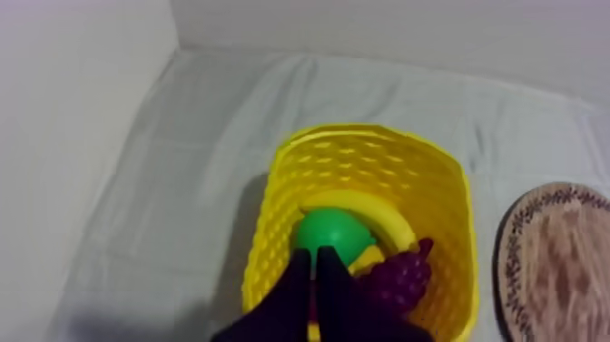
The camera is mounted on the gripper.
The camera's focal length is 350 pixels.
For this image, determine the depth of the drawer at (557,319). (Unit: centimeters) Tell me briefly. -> This photo doesn't show any drawer.
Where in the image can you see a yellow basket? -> (363,159)
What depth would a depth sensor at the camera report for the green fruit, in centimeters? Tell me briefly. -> Its depth is about 34.7cm.
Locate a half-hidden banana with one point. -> (386,214)
